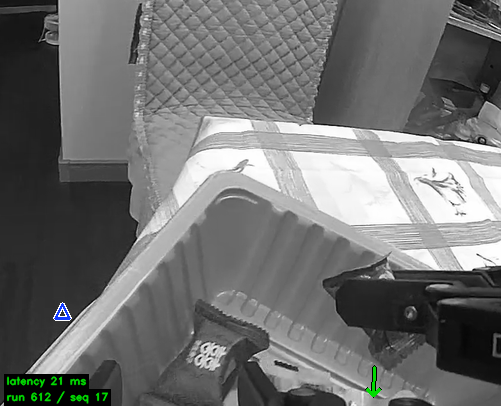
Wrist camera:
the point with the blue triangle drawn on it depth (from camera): 108.6 cm
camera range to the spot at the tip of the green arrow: 26.2 cm
